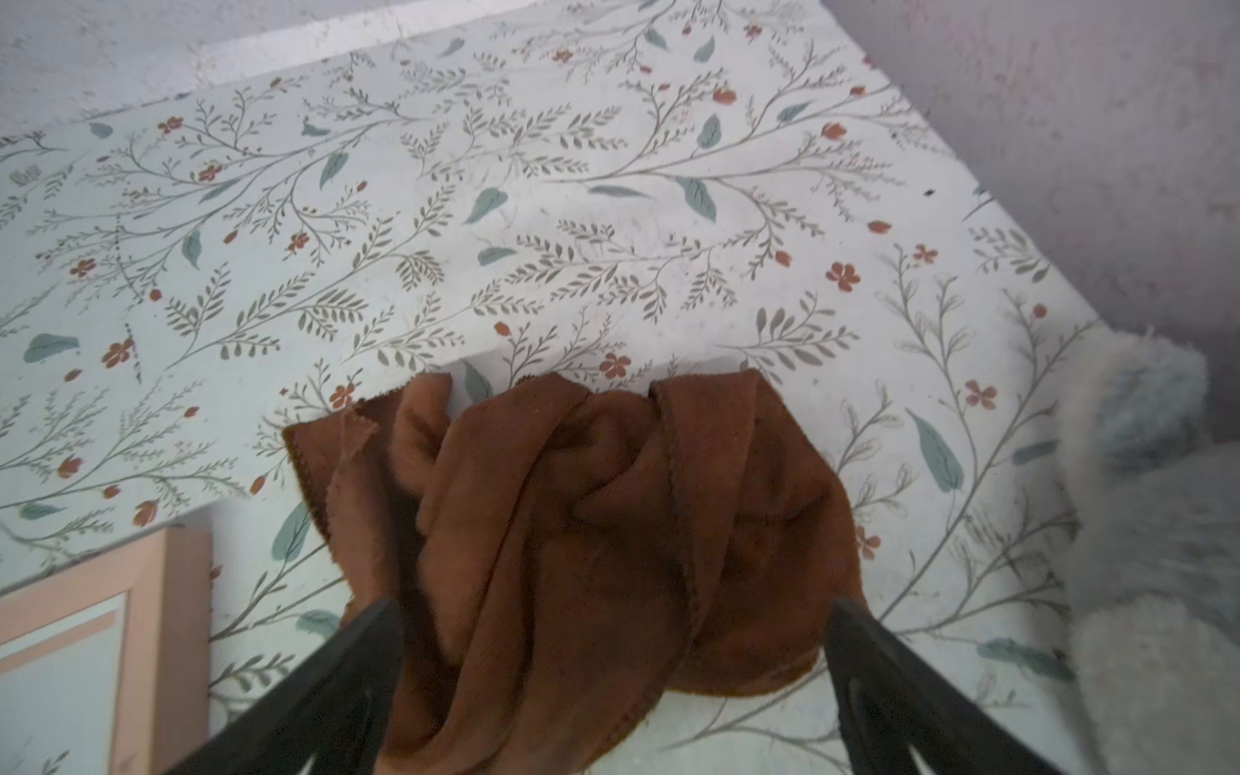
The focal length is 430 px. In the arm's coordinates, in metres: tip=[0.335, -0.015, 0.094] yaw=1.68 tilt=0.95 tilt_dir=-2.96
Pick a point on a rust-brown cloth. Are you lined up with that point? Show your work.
Rust-brown cloth: at (622, 553)
Going straight down, the gripper lands at: (631, 625)
Gap right in the image ≈ -0.003 m
Gap up in the image ≈ 0.021 m
Image right, in the arm's axes = (cos(yaw), sin(yaw)) = (cos(1.68), sin(1.68)) = (-0.109, 0.994)
Image up, in the arm's axes = (-sin(yaw), cos(yaw)) = (-0.994, -0.109)
Move = gap right × image right + gap up × image up = -0.003 × (-0.109, 0.994) + 0.021 × (-0.994, -0.109) = (-0.021, -0.005) m
Goal = tip + move = (0.335, -0.015) + (-0.021, -0.005) = (0.314, -0.020) m
Length of the move = √((-0.021)² + (-0.005)²) = 0.022 m
Lined up (within 0.02 m)? 0.022 ≥ 0.02, so no
